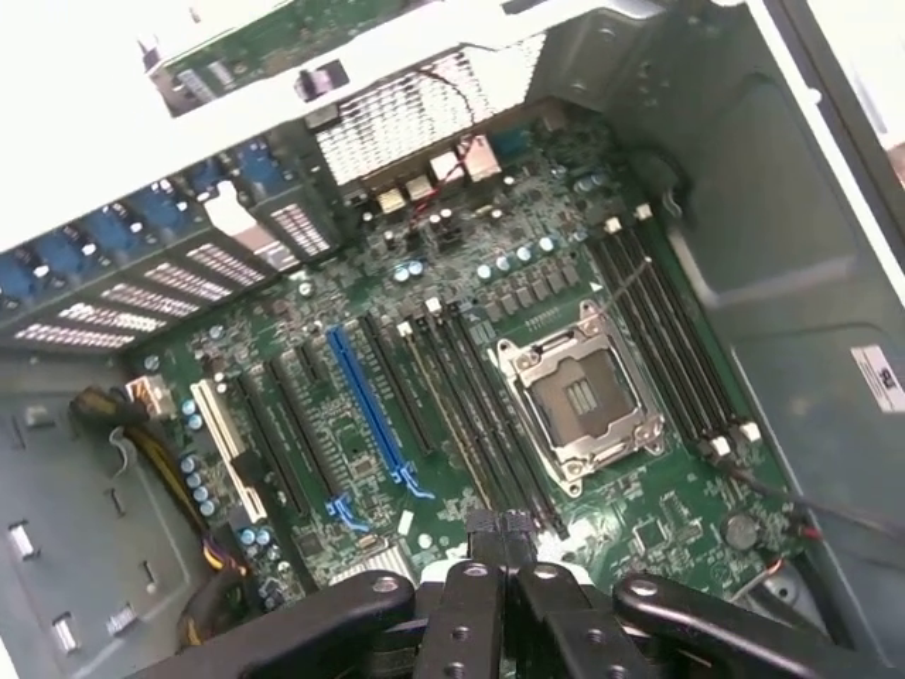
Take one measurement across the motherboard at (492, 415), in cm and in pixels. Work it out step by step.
Physical span ≈ 30.7 cm
Edges: (236, 538), (702, 315)
Span in the image = √((702 − 236)² + (538 − 315)²) = 517 px
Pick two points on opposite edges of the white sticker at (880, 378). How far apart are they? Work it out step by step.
Physical span ≈ 3.1 cm
Edges: (863, 346), (899, 412)
Span in the image = √((899 − 863)² + (412 − 346)²) = 75 px
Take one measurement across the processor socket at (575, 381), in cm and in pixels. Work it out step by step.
Physical span ≈ 8.3 cm
Edges: (553, 334), (614, 462)
Span in the image = √((614 − 553)² + (462 − 334)²) = 142 px
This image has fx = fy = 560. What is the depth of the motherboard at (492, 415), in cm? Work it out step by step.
Depth = focal length × physical span / span in the image = 560 × 30.7 / 517 = 33.3 cm
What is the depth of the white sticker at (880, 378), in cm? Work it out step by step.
Depth = focal length × physical span / span in the image = 560 × 3.1 / 75 = 23.1 cm
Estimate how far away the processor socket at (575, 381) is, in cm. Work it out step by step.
Depth = focal length × physical span / span in the image = 560 × 8.3 / 142 = 32.7 cm
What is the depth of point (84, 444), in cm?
26.3
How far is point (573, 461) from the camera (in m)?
0.325
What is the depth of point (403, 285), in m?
0.336
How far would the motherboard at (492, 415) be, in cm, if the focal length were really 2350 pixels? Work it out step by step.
Depth = focal length × physical span / span in the image = 2350 × 30.7 / 517 = 139.5 cm
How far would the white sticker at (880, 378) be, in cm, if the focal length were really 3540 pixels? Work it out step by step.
Depth = focal length × physical span / span in the image = 3540 × 3.1 / 75 = 146.3 cm
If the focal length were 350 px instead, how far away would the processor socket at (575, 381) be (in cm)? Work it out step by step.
Depth = focal length × physical span / span in the image = 350 × 8.3 / 142 = 20.5 cm
